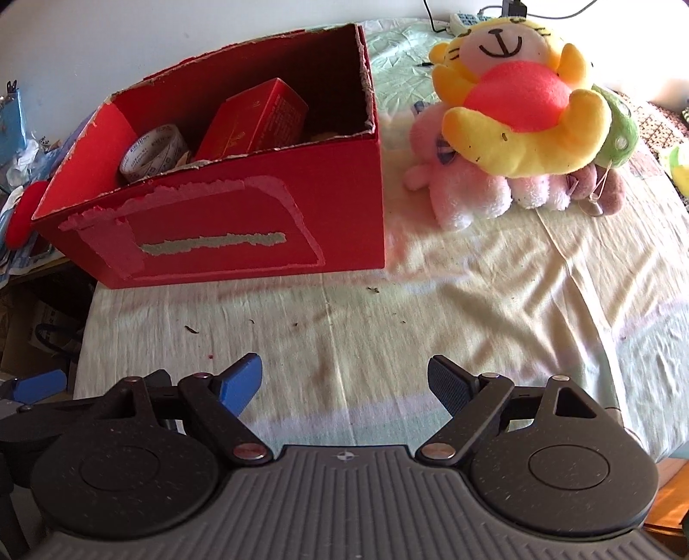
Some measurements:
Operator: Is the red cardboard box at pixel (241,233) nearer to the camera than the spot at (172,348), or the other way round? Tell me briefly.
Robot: Closer: the red cardboard box at pixel (241,233)
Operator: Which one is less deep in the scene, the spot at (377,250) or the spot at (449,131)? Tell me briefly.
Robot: The spot at (449,131), it seems.
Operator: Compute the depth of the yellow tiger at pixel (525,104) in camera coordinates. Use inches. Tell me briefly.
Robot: The yellow tiger at pixel (525,104) sits about 6.9 in away.
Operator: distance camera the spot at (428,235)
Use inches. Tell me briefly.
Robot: Somewhere near 10.5 in.
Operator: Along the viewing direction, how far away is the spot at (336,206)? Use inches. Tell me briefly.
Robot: It's about 7.4 in away.
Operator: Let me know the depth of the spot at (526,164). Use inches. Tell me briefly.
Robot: The camera is 7.6 in from the spot at (526,164).
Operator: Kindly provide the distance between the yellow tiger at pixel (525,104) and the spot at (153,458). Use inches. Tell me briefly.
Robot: roughly 10.3 in
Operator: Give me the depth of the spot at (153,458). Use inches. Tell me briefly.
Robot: Estimated at 1.9 in.
